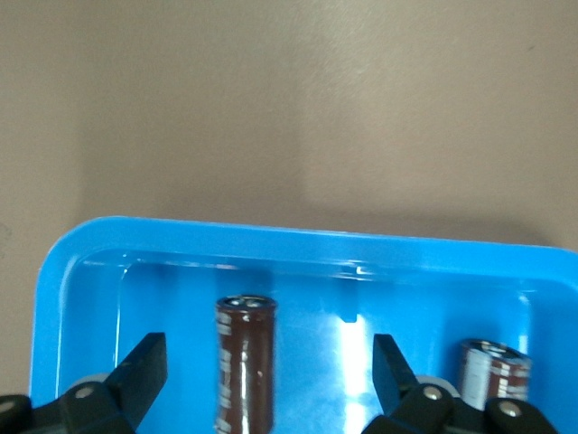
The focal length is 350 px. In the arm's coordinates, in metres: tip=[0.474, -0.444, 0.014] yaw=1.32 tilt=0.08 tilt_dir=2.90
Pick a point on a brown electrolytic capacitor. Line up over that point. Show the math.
Brown electrolytic capacitor: at (246, 363)
Going straight down, the gripper lands at: (269, 353)
Offset right in the image ≈ -0.009 m
Offset up in the image ≈ 0.003 m
Image right, in the arm's axes = (cos(yaw), sin(yaw)) = (cos(1.32), sin(1.32)) = (0.248, 0.969)
Image up, in the arm's axes = (-sin(yaw), cos(yaw)) = (-0.969, 0.248)
Move = offset right · image right + offset up · image up = -0.009 · (0.248, 0.969) + 0.003 · (-0.969, 0.248) = (-0.005, -0.008) m
New position = tip + move = (0.474, -0.444) + (-0.005, -0.008) = (0.469, -0.452) m
Length of the move = √((-0.005)² + (-0.008)²) = 0.009 m
Lined up already (within 0.02 m)? 0.009 < 0.02, so yes
